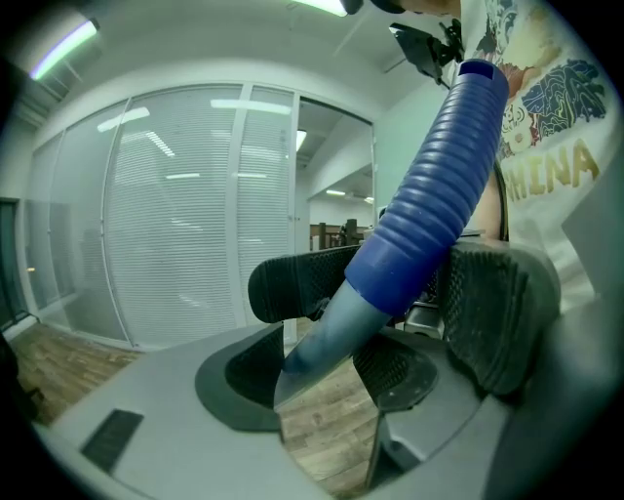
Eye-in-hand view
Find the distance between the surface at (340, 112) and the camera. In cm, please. Around 130.7 cm.
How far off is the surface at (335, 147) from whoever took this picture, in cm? Around 317.4 cm.
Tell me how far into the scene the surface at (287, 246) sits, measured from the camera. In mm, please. Around 1250 mm.
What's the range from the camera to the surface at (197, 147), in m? Around 0.846 m.
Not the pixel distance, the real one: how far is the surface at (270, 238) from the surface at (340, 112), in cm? Around 160.9 cm.
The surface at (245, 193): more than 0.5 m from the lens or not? Yes.
